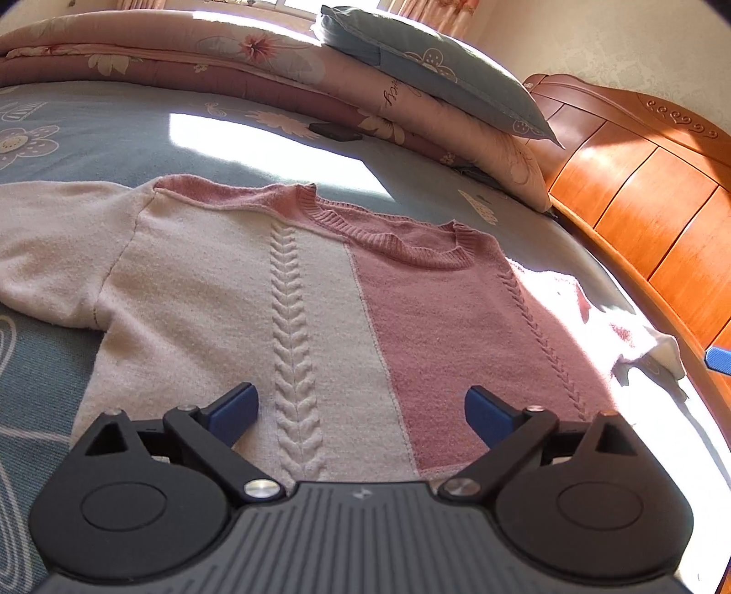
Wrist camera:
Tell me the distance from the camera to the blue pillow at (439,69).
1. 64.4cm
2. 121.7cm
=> 1. 64.4cm
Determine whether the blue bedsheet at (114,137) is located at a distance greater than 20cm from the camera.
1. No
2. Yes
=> 2. Yes
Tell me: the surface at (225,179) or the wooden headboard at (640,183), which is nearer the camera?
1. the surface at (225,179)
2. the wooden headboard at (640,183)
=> 1. the surface at (225,179)
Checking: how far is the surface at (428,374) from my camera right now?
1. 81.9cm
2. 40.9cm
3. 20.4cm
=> 3. 20.4cm
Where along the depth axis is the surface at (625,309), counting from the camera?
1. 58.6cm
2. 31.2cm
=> 1. 58.6cm
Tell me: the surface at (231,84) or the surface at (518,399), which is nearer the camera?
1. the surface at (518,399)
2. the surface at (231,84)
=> 1. the surface at (518,399)
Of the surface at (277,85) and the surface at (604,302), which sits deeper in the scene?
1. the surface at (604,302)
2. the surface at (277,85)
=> 2. the surface at (277,85)
